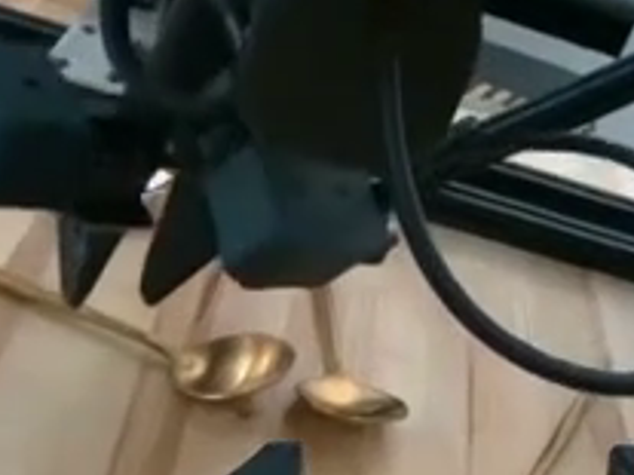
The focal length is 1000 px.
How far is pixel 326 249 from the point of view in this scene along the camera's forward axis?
0.320m

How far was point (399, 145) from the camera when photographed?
0.853 ft

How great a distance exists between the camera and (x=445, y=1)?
245 mm

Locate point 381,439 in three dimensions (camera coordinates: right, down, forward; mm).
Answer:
(29, 89, 430)

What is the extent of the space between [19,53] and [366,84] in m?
0.139

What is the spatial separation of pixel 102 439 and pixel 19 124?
0.459 ft

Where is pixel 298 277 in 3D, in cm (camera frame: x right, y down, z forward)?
(-0.6, 1.4, 32.7)

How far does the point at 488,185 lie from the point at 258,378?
271 millimetres

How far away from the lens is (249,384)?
41.1 centimetres

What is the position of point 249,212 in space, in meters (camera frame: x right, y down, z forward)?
(-0.021, -0.007, 0.319)

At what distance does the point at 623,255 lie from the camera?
602mm

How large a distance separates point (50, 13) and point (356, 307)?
30.6 cm

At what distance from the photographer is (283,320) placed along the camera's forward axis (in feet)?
1.575

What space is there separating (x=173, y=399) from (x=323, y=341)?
8.8cm

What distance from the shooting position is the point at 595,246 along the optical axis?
1.965ft

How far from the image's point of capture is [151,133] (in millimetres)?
344

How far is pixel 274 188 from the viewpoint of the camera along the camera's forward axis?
1.036 ft
